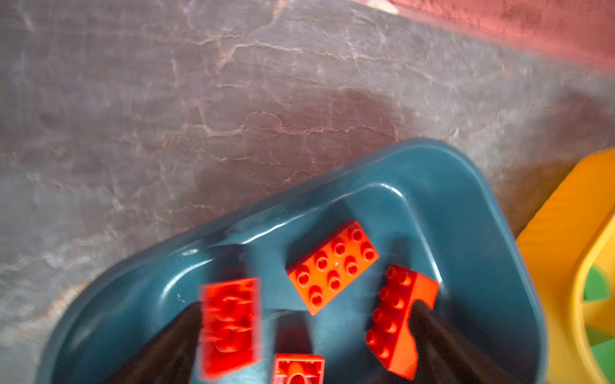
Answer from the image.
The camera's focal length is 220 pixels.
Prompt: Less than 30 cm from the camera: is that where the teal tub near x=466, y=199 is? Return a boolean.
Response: true

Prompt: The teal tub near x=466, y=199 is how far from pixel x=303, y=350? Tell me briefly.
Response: Somewhere around 15.5 cm.

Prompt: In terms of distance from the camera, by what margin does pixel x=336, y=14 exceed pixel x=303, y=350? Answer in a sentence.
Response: I'd say 4.7 cm.

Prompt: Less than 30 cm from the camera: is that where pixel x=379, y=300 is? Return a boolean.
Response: true

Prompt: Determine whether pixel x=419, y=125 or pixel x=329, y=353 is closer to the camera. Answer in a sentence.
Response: Pixel x=329, y=353 is nearer the lens.

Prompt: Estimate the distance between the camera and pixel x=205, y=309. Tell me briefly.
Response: Approximately 12.9 cm.

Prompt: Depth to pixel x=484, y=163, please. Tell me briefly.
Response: Looks like 22.1 cm.

